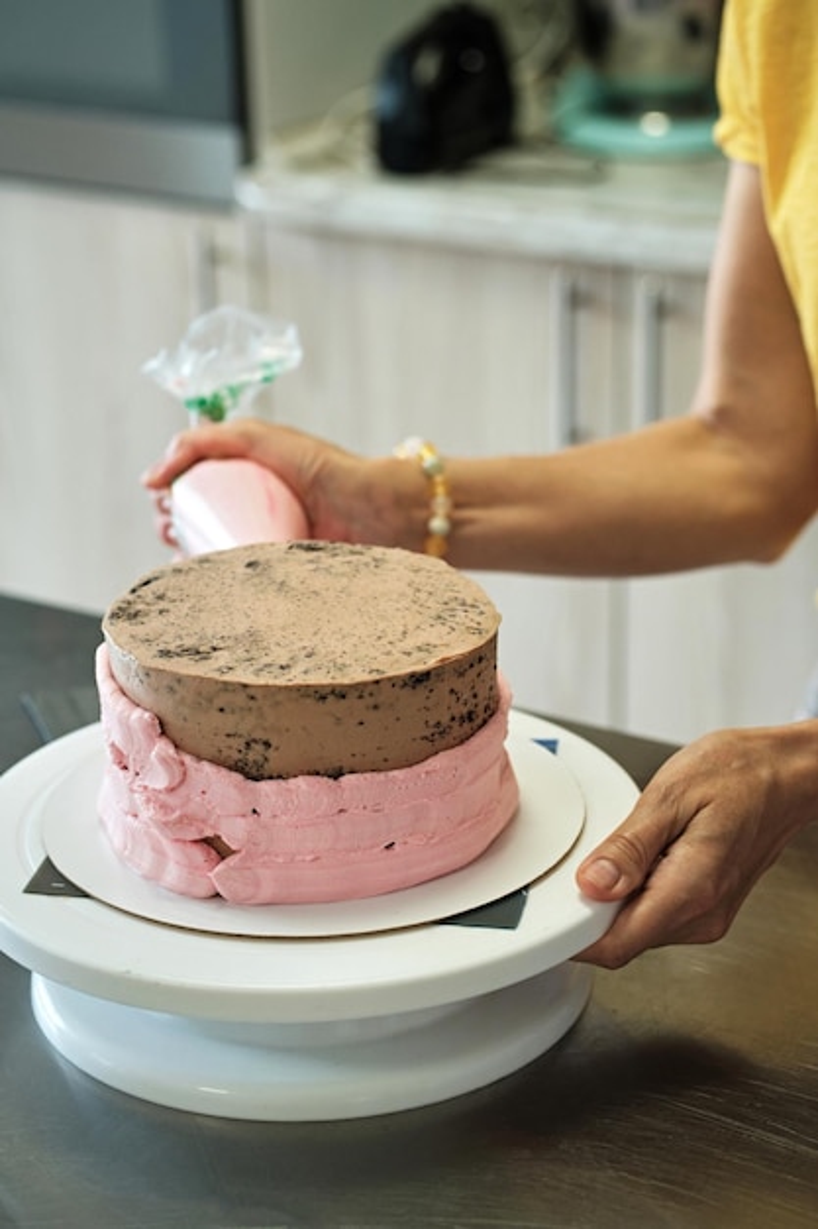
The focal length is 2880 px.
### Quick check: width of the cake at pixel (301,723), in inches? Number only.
6.7

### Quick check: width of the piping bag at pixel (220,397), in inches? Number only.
2.6

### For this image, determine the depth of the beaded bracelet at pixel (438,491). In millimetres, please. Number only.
1617

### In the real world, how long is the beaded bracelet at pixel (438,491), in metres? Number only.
0.068

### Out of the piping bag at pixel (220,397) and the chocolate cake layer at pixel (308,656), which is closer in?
chocolate cake layer

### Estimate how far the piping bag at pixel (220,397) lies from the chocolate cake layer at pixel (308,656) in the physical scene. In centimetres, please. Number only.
37.2

